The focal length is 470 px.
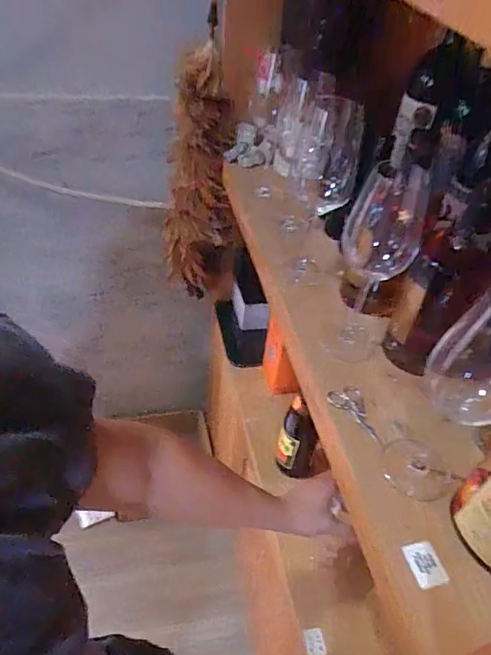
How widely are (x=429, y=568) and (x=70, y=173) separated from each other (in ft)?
3.436

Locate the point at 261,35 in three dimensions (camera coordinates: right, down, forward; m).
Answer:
(0.023, -0.423, 0.784)

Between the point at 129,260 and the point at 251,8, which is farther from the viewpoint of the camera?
the point at 129,260

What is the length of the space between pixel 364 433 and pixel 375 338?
0.512ft

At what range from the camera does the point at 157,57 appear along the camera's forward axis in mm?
926

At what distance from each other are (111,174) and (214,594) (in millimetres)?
1210

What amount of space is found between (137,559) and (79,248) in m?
0.976

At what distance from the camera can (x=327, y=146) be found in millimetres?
754

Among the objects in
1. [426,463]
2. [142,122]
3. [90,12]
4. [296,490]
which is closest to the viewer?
[426,463]

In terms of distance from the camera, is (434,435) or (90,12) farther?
(90,12)

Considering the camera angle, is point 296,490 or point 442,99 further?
point 442,99

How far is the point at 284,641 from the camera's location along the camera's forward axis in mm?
1267

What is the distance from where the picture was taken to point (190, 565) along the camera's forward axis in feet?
4.698

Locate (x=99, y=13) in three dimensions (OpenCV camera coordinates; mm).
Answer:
(-246, -517, 896)

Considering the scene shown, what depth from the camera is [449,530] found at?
428mm

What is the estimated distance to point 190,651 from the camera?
1.287 meters

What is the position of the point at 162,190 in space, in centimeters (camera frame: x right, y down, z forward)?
(-18.0, -28.6, 108.9)

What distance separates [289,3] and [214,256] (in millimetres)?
532

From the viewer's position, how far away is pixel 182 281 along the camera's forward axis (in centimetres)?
125.5

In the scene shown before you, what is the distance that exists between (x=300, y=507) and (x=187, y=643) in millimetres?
994

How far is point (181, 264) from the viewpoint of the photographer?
3.962ft

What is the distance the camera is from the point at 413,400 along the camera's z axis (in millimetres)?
550

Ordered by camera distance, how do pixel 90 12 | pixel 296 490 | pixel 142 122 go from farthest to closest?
pixel 142 122 → pixel 90 12 → pixel 296 490
